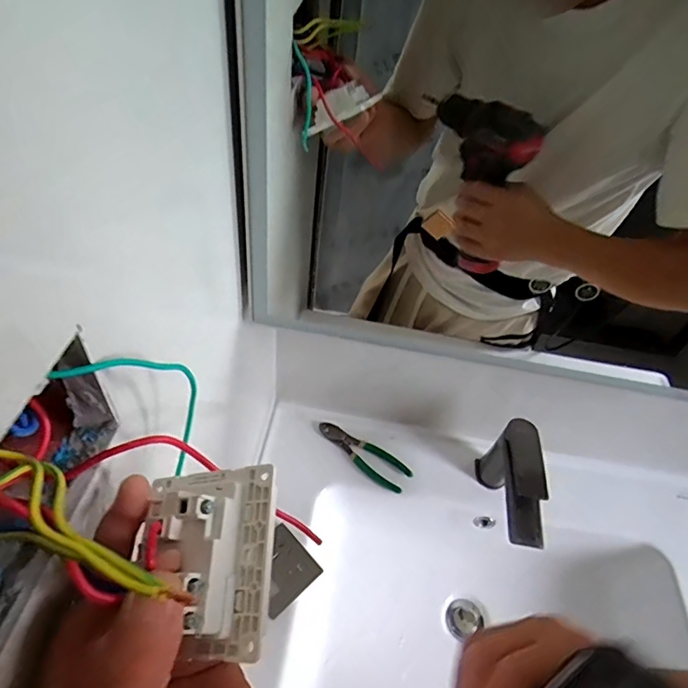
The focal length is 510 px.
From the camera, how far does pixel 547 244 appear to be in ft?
2.152

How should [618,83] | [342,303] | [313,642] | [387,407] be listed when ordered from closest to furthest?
[618,83]
[313,642]
[387,407]
[342,303]

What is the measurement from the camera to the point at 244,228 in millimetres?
406

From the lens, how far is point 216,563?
0.723 ft

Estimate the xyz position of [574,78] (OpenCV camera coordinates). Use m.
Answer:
(0.296, -0.341, 0.651)

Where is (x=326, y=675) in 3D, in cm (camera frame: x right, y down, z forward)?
(-2.4, 44.7, 68.5)

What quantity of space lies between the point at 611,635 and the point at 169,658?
0.742 m

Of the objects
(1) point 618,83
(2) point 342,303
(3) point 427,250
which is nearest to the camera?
(1) point 618,83

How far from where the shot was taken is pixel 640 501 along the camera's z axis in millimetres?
788

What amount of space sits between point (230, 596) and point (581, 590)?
0.694 metres

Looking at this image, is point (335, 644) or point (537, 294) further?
point (537, 294)

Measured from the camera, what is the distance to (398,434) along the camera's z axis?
80.3cm

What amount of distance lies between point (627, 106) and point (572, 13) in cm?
12.4

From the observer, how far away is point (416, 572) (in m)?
0.763

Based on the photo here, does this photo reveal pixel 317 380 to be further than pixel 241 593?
Yes

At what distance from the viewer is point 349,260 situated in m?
1.830

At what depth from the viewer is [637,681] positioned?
220 millimetres

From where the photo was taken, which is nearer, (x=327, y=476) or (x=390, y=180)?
(x=327, y=476)

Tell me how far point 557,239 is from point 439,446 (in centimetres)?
35.2

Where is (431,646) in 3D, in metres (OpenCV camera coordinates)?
(0.126, 0.437, 0.733)

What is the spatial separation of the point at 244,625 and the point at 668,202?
2.429 ft

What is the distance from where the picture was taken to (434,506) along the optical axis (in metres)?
0.770

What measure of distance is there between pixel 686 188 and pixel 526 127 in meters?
0.240
